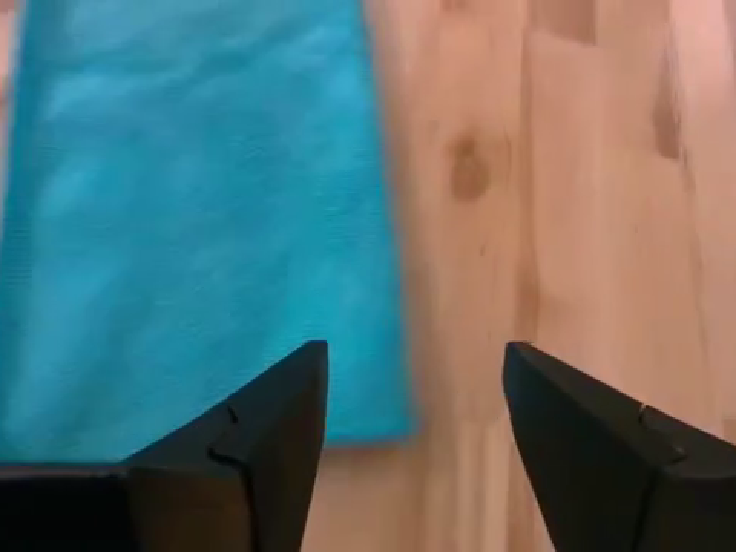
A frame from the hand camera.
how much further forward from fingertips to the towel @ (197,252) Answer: The towel @ (197,252) is 3.3 inches ahead.
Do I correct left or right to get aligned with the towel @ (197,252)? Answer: Left, I think.
